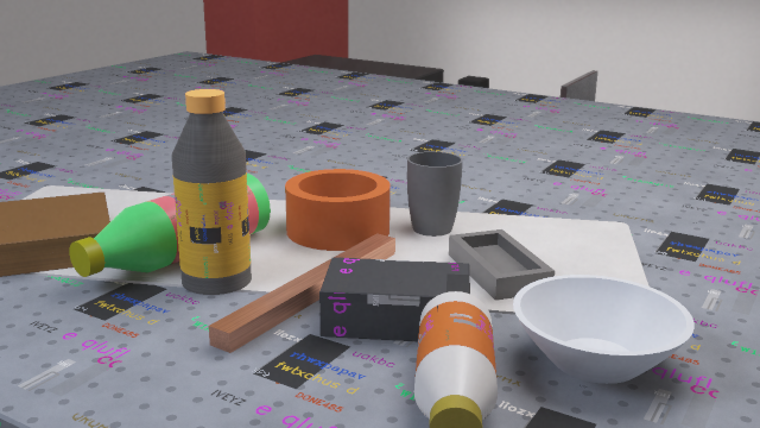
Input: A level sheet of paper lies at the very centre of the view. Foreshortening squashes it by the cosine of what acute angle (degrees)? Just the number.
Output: 70
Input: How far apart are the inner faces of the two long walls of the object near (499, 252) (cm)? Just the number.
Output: 3.8
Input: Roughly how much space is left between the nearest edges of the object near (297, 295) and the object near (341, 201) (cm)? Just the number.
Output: 0.9
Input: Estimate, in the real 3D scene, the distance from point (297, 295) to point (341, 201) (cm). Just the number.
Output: 13.4
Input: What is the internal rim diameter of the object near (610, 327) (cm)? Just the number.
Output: 11.2
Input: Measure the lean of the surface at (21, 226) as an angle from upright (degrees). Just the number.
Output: 90
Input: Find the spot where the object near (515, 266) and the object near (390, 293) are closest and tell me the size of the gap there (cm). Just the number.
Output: 2.6
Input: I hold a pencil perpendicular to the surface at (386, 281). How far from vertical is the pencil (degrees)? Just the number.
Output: 0
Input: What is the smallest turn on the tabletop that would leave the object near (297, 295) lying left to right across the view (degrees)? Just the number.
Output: 57
